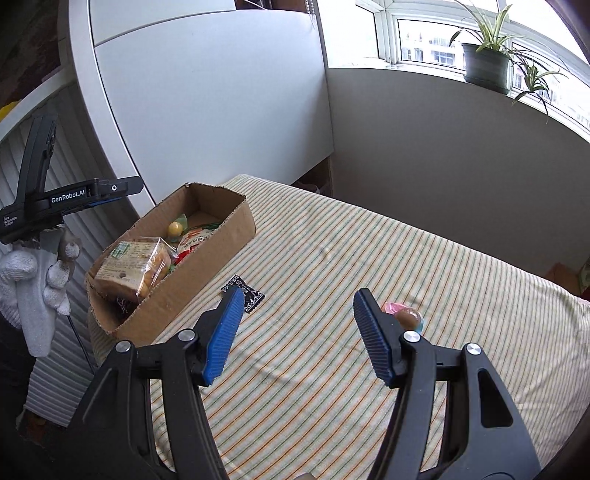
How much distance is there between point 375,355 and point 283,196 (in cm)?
33.7

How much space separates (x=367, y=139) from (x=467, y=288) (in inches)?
23.49

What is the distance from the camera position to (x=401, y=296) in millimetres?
225

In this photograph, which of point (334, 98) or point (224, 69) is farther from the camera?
point (334, 98)

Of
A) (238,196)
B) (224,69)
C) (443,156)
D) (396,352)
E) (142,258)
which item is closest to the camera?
(396,352)

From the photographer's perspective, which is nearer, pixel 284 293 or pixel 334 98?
pixel 284 293

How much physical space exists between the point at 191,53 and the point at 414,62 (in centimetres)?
123.3

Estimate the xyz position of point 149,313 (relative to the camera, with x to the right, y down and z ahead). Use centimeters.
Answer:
(-16.4, 8.9, 20.2)

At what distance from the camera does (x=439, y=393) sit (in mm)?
139

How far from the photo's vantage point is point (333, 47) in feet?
1.84

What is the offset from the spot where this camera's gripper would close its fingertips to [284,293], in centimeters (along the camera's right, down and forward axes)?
(-1.5, 3.2, 12.5)

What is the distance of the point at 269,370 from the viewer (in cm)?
18.8

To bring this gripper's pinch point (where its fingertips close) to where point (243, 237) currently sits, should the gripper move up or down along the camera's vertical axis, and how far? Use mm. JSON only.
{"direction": "up", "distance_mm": 30}

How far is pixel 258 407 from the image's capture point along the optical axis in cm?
16.1

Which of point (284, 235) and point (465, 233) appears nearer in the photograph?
point (284, 235)

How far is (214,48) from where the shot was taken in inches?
12.67

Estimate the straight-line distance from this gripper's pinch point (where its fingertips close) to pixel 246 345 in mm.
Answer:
124

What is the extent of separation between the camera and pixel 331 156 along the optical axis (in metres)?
0.81

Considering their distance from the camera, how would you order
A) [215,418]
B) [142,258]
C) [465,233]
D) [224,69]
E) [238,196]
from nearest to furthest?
[215,418] < [142,258] < [238,196] < [224,69] < [465,233]

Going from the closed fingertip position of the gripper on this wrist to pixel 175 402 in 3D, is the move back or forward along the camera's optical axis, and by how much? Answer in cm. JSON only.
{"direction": "back", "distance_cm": 8.6}

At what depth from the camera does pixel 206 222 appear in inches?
14.59

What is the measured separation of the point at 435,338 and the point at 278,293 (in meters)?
0.18

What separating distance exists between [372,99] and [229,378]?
2.398 ft

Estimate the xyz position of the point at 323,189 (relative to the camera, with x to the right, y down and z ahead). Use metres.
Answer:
(0.106, -0.173, 0.882)

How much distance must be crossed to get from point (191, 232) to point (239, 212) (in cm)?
11.5

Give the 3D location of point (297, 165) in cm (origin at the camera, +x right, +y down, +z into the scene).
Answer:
(0.2, -20.4, 66.5)

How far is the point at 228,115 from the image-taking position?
1.394 ft
